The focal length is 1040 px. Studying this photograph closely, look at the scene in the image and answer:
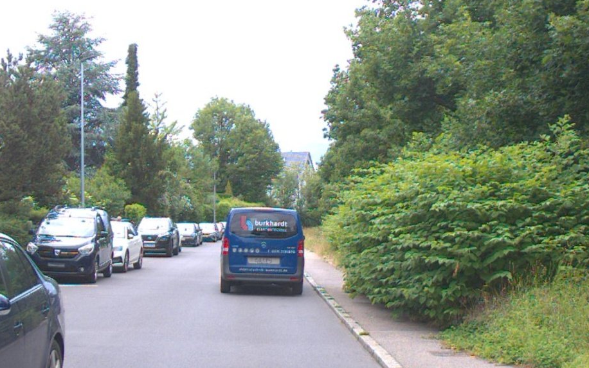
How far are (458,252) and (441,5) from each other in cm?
1682

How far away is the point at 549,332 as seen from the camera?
11425 millimetres

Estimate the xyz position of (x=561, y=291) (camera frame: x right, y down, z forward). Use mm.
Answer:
(3174, 1210, 12312)

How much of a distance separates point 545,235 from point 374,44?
1524 cm

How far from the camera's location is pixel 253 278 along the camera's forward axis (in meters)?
22.1

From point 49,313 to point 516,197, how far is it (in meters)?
8.06

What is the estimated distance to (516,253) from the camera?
1394 cm

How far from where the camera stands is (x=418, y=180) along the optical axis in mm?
15283

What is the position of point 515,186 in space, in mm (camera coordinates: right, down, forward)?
(2970, 30, 13970)

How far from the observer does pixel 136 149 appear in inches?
2702

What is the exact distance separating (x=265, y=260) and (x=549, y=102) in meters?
6.99

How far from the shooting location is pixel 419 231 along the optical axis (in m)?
15.0

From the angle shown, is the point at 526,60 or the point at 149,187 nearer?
the point at 526,60

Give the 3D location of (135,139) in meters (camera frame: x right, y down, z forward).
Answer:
(-10.46, -2.81, 68.70)

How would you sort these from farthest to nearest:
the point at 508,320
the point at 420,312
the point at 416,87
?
1. the point at 416,87
2. the point at 420,312
3. the point at 508,320

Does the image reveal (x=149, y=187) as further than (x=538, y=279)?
Yes

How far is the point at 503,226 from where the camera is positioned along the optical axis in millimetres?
13688

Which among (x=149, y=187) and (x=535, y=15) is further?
(x=149, y=187)

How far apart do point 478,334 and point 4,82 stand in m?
18.5

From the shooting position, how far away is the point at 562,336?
38.0ft

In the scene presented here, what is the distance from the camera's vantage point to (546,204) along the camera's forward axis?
13.8m

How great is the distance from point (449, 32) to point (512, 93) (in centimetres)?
678

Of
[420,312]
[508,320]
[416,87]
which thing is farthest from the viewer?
[416,87]
